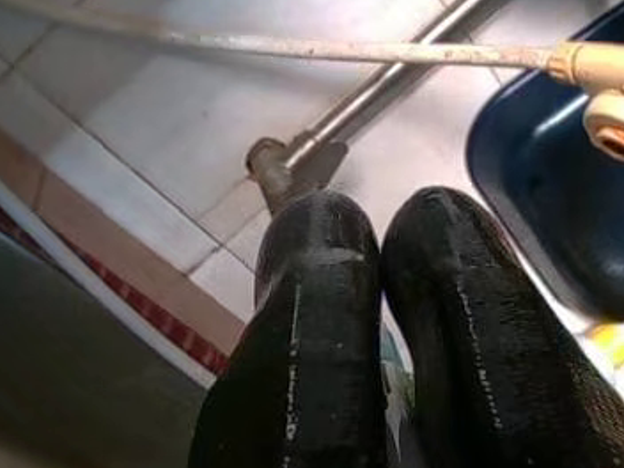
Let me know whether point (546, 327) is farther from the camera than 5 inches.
No.
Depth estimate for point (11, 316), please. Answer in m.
Estimated at 0.42 metres.
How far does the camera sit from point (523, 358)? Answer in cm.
I'd say 6 centimetres.
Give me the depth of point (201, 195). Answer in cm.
Close to 51 centimetres.
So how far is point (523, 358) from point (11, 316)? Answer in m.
I get 0.40 metres.
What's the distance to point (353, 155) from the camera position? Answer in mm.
Roughly 522 millimetres from the viewpoint.
